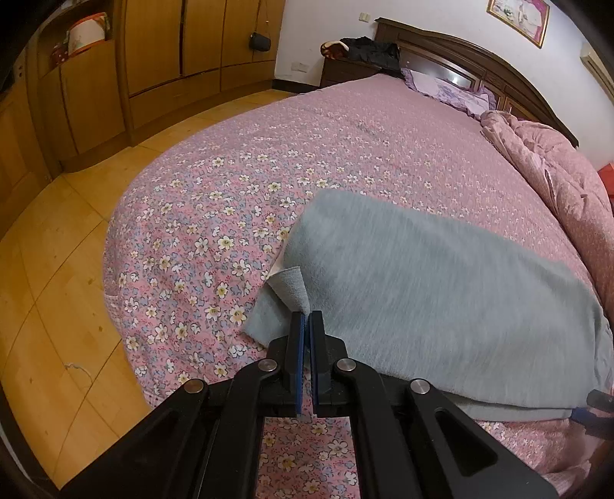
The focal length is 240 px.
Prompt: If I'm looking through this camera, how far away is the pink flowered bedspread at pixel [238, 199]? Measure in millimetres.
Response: approx. 179 mm

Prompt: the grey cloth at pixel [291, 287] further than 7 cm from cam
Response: yes

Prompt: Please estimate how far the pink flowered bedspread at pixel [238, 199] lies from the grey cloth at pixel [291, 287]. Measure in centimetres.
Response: approx. 9.6 cm

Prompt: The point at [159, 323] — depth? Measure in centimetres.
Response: approx. 13.3 cm

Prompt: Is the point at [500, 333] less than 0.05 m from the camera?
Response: no

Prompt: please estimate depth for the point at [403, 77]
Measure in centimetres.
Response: approx. 126.1 cm

